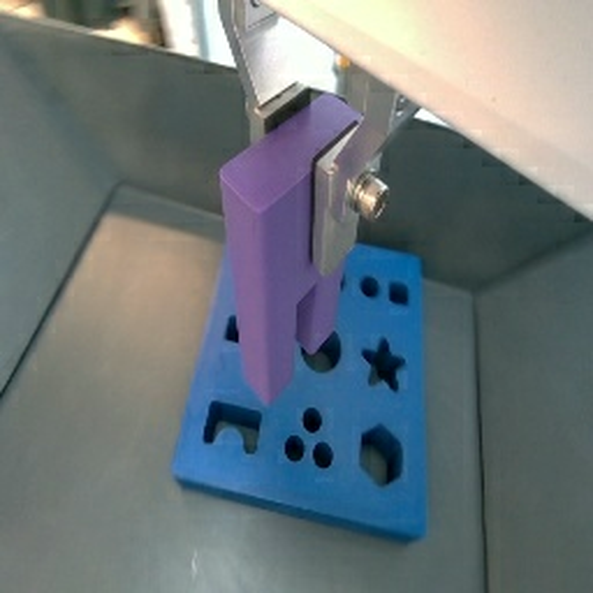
<question>Say the depth of the surface at (214, 255). [inches] Just the number.</question>
<answer>18.7</answer>
<question>Say the depth of the surface at (450, 385). [inches] Just the number.</question>
<answer>16.6</answer>
<question>Say the depth of the surface at (425, 144). [inches] Just the number.</question>
<answer>15.3</answer>
<question>Say the depth of the surface at (98, 283). [inches] Just the number.</question>
<answer>17.6</answer>
<question>Say the depth of the surface at (381, 306). [inches] Just the number.</question>
<answer>15.7</answer>
<question>Say the depth of the surface at (258, 205). [inches] Just the number.</question>
<answer>4.5</answer>
<question>What's the camera's distance to the surface at (547, 313), in inches? Just the number.</question>
<answer>15.3</answer>
<question>What's the straight distance from the surface at (425, 144) over to the surface at (450, 385), in inches? Just the number.</question>
<answer>8.2</answer>
